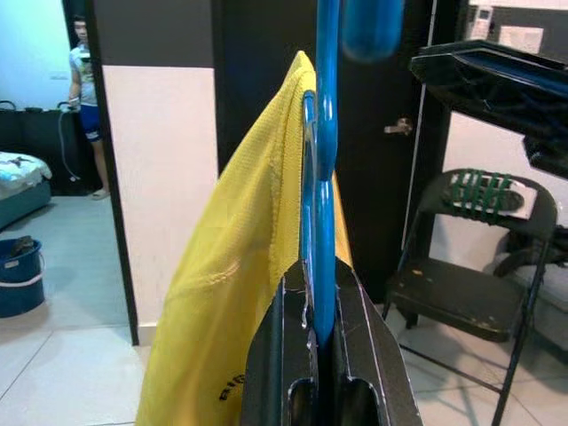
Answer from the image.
Looking through the camera, the blue bar seen at (324, 177) is about 0.084 m away.
A straight line from the spot at pixel (115, 87) to the blue bar seen at (324, 177) would be 1.053 m long.
With the spot at pixel (283, 291) set to zero depth, the spot at pixel (115, 87) sits at 0.886 m.
The spot at pixel (499, 33) appears at a camera distance of 1.017 m.
The distance from the camera to the spot at pixel (444, 399) comes out to 1.007 m.
The range from the camera to the spot at pixel (106, 98) is 0.973 m.
In this photo, of the spot at pixel (377, 322) and the spot at pixel (549, 160), the one closer to the camera is the spot at pixel (377, 322).
